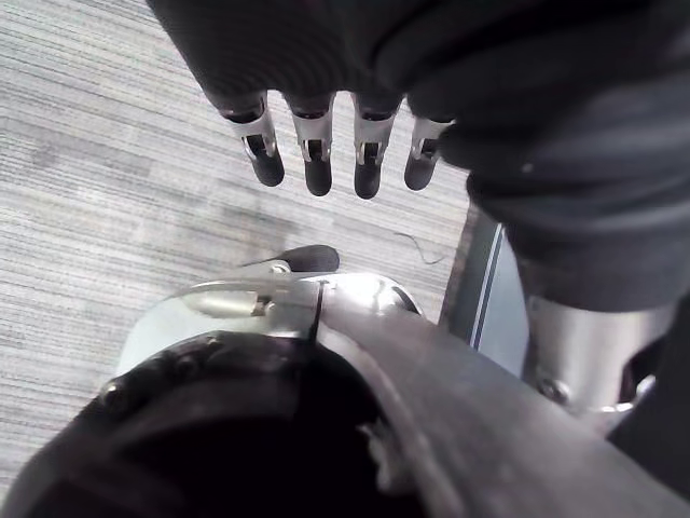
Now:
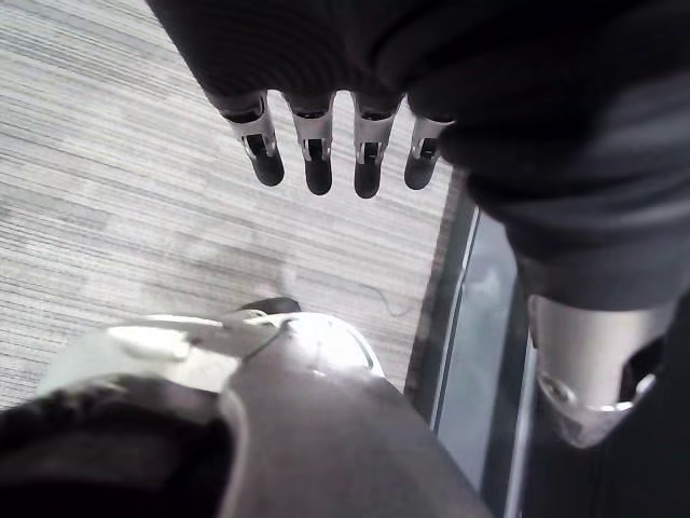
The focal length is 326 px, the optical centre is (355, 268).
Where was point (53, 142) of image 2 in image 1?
[90, 86]
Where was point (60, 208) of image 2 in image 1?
[105, 154]
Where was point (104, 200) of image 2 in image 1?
[145, 146]
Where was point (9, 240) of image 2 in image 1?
[59, 186]
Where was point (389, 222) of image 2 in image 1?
hidden
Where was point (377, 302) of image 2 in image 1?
[412, 250]
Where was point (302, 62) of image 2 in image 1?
on the gripper
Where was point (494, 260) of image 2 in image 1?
hidden
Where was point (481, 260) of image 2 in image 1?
hidden
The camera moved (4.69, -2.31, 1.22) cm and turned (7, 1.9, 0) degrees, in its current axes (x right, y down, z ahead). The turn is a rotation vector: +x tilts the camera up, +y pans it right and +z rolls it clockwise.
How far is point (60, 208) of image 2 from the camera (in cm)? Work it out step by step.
Same point in image 1: (105, 154)
Lens distortion: small
With the camera's turn undone = (105, 154) rotated by (-7, -1.9, 0) degrees = (97, 195)
Parallax in x = 97 - 60 = 37 px
Pixels from centre = 97 - 355 = -258 px
Depth = (focal length * move right - pixels from centre * move ahead) / parallax = (326 * 4.69 - (-258) * 1.22) / 37 = (1528.94 - (-314.76)) / 37 = 1843.7 / 37 = 49.8 cm
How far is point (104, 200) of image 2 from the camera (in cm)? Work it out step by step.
Same point in image 1: (145, 146)
Lens distortion: small
With the camera's turn undone = (145, 146) rotated by (-7, -1.9, 0) degrees = (138, 188)
Parallax in x = 138 - 104 = 34 px
Pixels from centre = 138 - 355 = -217 px
Depth = (focal length * move right - pixels from centre * move ahead) / parallax = (326 * 4.69 - (-217) * 1.22) / 34 = (1528.94 - (-264.74)) / 34 = 1793.68 / 34 = 52.8 cm
